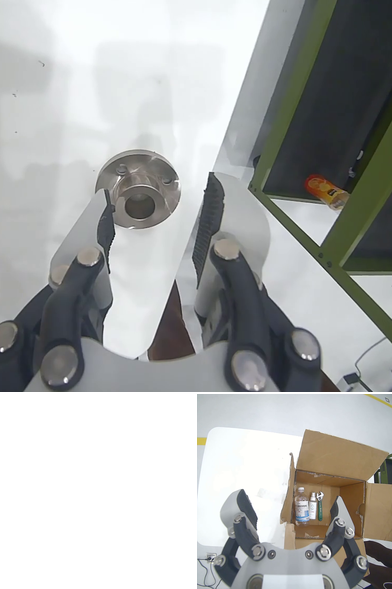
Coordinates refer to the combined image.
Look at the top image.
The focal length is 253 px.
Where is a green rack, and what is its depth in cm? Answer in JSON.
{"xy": [359, 137], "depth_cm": 70.9}
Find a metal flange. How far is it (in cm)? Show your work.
Pixel: (137, 195)
Edges: (118, 153), (160, 222)
Apparent size = √((160 - 118)² + (222 - 153)²) = 81 px
Actual size ≈ 5.0 cm
Distance = focal length · actual size / apparent size = 253 · 5.0 / 81 = 15.6 cm
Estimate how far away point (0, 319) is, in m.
0.22
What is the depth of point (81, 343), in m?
0.06
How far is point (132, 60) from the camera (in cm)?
13.0
